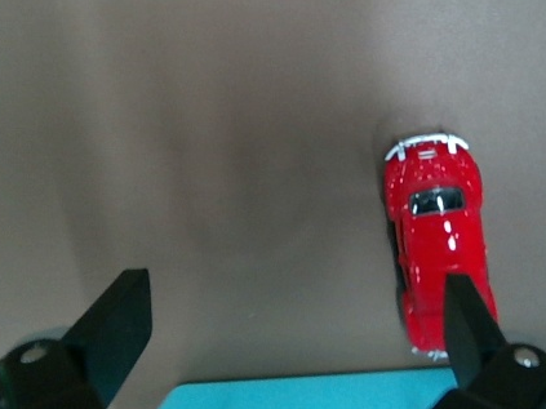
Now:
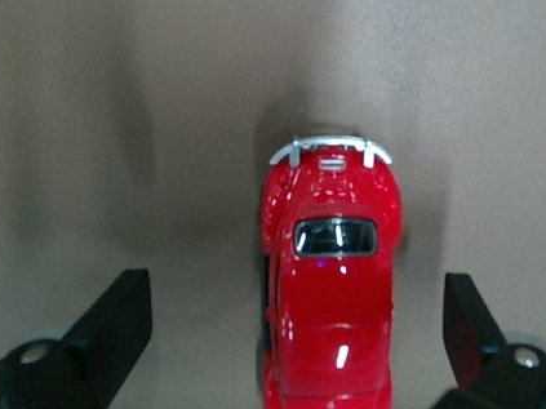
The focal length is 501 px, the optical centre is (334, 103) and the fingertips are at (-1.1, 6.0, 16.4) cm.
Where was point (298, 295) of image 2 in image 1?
[419, 245]
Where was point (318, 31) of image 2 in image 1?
[403, 66]
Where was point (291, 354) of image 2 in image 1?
[420, 288]
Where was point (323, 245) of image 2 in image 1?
[430, 209]
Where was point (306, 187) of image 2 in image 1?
[412, 172]
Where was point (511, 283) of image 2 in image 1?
out of view
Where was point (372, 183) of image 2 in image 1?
[457, 164]
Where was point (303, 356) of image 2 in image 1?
[429, 288]
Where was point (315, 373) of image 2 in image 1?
[438, 299]
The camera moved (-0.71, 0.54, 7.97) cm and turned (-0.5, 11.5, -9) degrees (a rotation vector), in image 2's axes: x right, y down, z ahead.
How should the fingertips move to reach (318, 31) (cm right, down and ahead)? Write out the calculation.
Match in image 1: (403, 66)
Lens distortion: small
Without the rotation = (403, 66) rotated by (0.5, -11.5, 9) degrees = (308, 65)
Shift in y = 65 − 31 = 34 px
Pixels from centre = 65 − 103 = -38 px
Depth = (focal length × move down − pixels from centre × move ahead) / shift = (501 × 0.54 − (-38) × 7.97) / 34 = (270.54 − (-302.86)) / 34 = 573.4 / 34 = 16.9 cm
Right of the camera = (x − centre x) × depth / focal length = (318 − 334) × 16.9 / 501 = -0.5 cm
Down from the camera = (y − centre y) × depth / focal length = (31 − 103) × 16.9 / 501 = -2.4 cm
Offset = (right, down, depth) − fingertips = (-0.5, -2.4, 16.9) − (-1.1, 6.0, 16.4) = (0.6, -8.4, 0.5) cm
Is that point where the fingertips would close? no
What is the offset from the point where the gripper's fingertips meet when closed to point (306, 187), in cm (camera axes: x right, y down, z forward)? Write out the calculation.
Match in image 1: (412, 172)
Lens distortion: small
Without the rotation = (412, 172) rotated by (0.5, -11.5, 9) degrees = (300, 170)
Shift in y = 170 − 187 = -17 px
Pixels from centre = 170 − 103 = 67 px
Depth = (focal length × move down − pixels from centre × move ahead) / shift = (501 × 0.54 − 67 × 7.97) / (-17) = (270.54 − 533.99) / (-17) = -263.45 / (-17) = 15.5 cm
Right of the camera = (x − centre x) × depth / focal length = (306 − 334) × 15.5 / 501 = -0.9 cm
Down from the camera = (y − centre y) × depth / focal length = (187 − 103) × 15.5 / 501 = 2.6 cm
Offset = (right, down, depth) − fingertips = (-0.9, 2.6, 15.5) − (-1.1, 6.0, 16.4) = (0.2, -3.4, -0.9) cm
Is that point where the fingertips would close? no
